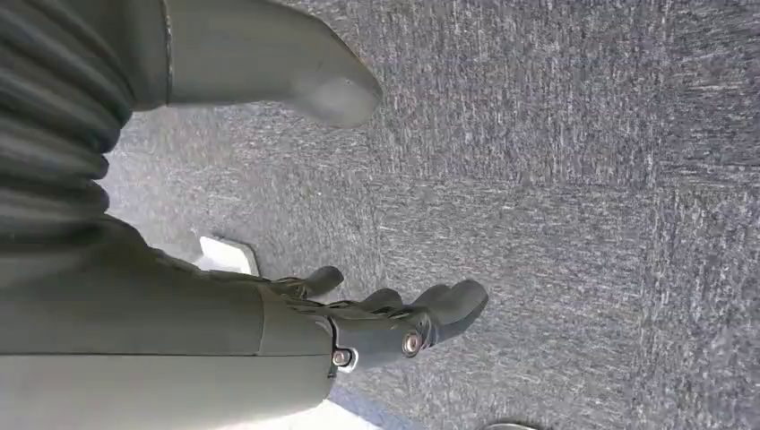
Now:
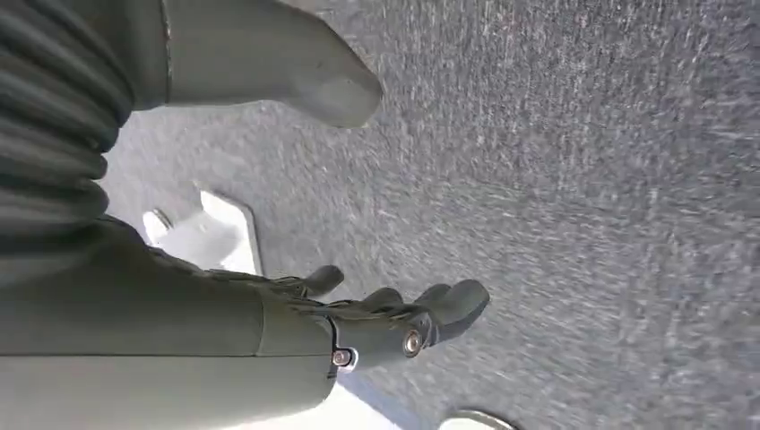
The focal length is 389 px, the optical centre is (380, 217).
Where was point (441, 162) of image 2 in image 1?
[433, 166]
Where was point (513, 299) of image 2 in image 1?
[527, 295]
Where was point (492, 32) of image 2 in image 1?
[463, 30]
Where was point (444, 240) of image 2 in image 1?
[447, 245]
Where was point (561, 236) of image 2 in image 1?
[564, 220]
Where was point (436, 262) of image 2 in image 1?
[442, 269]
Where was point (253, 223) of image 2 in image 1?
[254, 261]
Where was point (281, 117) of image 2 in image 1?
[271, 149]
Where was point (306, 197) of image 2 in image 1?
[304, 225]
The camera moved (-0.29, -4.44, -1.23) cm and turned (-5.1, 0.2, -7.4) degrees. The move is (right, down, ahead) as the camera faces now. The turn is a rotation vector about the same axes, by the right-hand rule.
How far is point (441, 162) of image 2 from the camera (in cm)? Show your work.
In image 1: (433, 166)
Lens distortion: small
Corrected for the turn = (433, 166) rotated by (5.1, -0.2, 7.4) degrees = (441, 138)
Parallax in y = 138 − 162 = -24 px
Pixels from centre = 138 − 217 = -79 px
Depth = (focal length × move down − pixels from centre × move ahead) ÷ parallax = (389 × (-4.44) − (-79) × (-1.23)) ÷ (-24) = (-1727.16 − 97.17) ÷ (-24) = -1824.33 ÷ (-24) = 76.0 cm
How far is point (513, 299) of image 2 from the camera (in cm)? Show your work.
In image 1: (527, 295)
Lens distortion: small
Corrected for the turn = (527, 295) rotated by (5.1, -0.2, 7.4) degrees = (514, 277)
Parallax in y = 277 − 299 = -22 px
Pixels from centre = 277 − 217 = 60 px
Depth = (focal length × move down − pixels from centre × move ahead) ÷ parallax = (389 × (-4.44) − 60 × (-1.23)) ÷ (-22) = (-1727.16 − (-73.8)) ÷ (-22) = -1653.36 ÷ (-22) = 75.2 cm
